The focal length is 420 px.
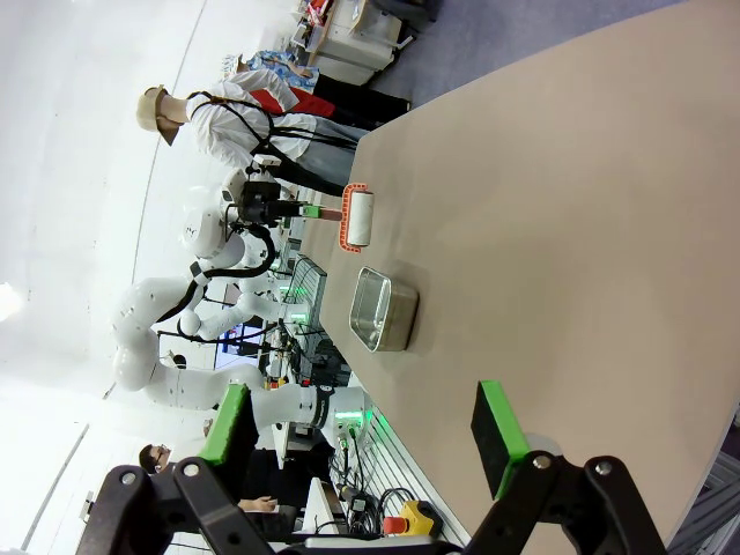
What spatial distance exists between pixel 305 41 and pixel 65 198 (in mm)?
3337

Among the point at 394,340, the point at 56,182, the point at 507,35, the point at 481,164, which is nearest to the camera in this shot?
the point at 481,164

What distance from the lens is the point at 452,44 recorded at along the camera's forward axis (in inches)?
110.75

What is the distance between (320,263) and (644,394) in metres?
2.184

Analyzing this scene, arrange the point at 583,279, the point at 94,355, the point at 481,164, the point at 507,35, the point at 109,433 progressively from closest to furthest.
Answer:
1. the point at 583,279
2. the point at 481,164
3. the point at 507,35
4. the point at 109,433
5. the point at 94,355

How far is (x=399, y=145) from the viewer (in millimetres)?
911

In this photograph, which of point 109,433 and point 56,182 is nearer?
point 109,433

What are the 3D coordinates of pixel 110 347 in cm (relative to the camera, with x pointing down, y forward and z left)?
(73.9, 417.0, 304.3)

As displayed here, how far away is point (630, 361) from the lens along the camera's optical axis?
0.295m

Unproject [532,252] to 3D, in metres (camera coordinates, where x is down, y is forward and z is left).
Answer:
(-0.035, 0.442, -0.178)

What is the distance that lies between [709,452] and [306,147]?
160.3 centimetres

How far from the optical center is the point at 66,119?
3.595m

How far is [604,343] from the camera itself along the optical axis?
0.326 m

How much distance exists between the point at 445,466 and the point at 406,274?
0.352 meters

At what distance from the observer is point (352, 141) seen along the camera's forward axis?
1.683 meters

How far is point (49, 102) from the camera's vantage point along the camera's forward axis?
3.464 meters

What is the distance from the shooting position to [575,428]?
33.4 cm

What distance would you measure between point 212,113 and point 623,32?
142.1cm

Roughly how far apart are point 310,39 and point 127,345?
14.244 feet

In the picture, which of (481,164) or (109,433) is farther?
(109,433)

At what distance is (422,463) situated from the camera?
0.567m

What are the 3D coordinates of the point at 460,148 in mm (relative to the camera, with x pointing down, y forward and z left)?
(-216, 635, -141)

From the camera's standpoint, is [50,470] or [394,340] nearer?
[394,340]
